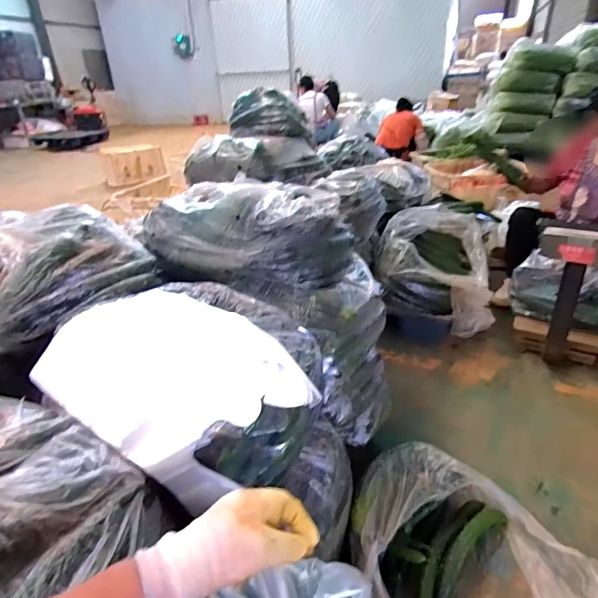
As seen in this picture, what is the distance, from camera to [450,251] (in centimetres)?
192.9

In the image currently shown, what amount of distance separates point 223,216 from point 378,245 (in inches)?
37.17

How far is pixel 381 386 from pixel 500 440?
45.1cm

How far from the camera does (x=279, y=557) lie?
1.146 ft

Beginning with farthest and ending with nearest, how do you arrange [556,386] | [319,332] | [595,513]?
1. [556,386]
2. [595,513]
3. [319,332]

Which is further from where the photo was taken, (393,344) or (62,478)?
(393,344)

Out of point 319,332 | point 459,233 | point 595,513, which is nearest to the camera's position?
point 319,332

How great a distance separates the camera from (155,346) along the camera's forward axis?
71.7 centimetres

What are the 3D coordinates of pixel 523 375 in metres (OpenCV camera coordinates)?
(0.773, 0.264, 1.405)

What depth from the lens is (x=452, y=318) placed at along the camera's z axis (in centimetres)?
157.2

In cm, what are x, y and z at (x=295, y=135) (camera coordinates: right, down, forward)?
(-1.5, -72.0, 179.3)

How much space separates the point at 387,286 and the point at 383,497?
0.86 meters

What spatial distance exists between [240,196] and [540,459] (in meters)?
1.13

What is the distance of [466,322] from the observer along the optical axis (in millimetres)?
1626

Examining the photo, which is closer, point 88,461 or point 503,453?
point 88,461

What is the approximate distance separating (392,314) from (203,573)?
4.442 ft

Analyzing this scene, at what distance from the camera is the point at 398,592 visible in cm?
82.6

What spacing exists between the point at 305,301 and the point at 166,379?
374mm

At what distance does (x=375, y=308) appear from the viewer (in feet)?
3.40

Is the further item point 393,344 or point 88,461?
point 393,344

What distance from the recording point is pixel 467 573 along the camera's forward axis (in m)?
0.86

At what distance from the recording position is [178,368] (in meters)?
0.69

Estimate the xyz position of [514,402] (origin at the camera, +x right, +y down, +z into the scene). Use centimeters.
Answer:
(69.5, 33.5, 131.6)
